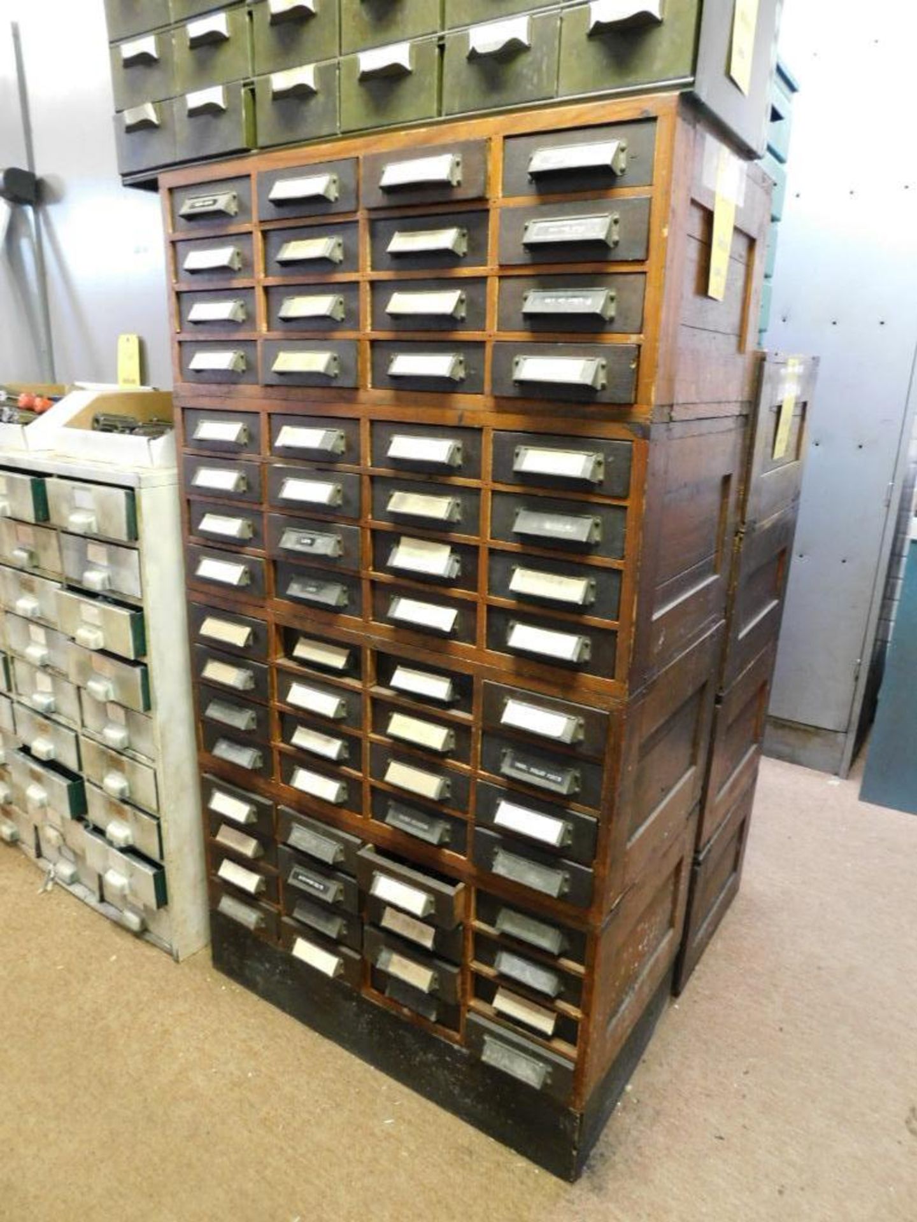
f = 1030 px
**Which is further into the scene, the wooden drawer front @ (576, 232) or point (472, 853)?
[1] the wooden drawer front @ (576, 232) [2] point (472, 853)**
[2]

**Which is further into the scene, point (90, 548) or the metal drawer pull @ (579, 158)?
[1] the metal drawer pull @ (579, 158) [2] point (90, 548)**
[2]

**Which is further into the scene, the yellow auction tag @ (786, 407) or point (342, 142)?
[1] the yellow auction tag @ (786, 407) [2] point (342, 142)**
[1]

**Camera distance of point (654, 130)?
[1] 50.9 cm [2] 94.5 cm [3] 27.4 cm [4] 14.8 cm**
[2]

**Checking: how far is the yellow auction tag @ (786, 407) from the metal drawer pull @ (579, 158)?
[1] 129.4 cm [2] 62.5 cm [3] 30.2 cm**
[2]

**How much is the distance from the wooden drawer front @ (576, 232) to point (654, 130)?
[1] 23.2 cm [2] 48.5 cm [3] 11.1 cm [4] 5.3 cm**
[3]

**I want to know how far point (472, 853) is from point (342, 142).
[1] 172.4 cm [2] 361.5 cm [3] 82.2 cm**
[3]

